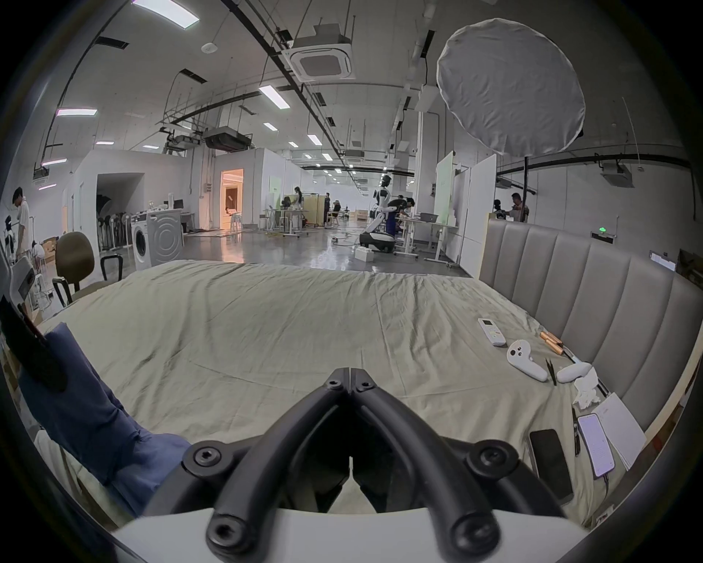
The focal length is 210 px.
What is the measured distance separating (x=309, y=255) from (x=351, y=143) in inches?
224.67

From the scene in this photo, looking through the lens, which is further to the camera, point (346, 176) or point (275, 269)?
point (346, 176)

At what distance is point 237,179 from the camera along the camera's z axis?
6.162m

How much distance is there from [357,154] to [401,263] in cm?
542.7

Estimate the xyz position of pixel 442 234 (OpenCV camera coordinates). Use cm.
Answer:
(182.9, -96.5, 387.6)

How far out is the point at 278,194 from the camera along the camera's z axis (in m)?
6.825

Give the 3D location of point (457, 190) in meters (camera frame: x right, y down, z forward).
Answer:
(2.025, -1.740, 3.402)

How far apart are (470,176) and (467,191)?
0.273m

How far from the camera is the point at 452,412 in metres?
0.284

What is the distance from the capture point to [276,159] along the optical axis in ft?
20.841

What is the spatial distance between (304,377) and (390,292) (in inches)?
20.29

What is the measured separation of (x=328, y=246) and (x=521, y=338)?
13.700 ft

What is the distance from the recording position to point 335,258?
3439 mm

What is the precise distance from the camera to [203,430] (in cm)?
20.2

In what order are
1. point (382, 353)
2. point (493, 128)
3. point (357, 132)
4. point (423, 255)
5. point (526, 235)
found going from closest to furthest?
point (382, 353) → point (526, 235) → point (493, 128) → point (423, 255) → point (357, 132)

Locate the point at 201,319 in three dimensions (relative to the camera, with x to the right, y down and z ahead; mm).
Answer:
(-418, 105, 477)

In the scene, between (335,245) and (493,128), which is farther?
(335,245)

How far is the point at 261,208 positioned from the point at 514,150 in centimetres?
695.1

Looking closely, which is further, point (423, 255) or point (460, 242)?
point (423, 255)

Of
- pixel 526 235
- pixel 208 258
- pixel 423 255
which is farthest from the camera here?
pixel 423 255

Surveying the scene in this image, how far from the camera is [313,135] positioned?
598.4 cm

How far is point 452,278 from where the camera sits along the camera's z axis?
1.024 meters

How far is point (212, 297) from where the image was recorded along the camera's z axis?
0.616 metres
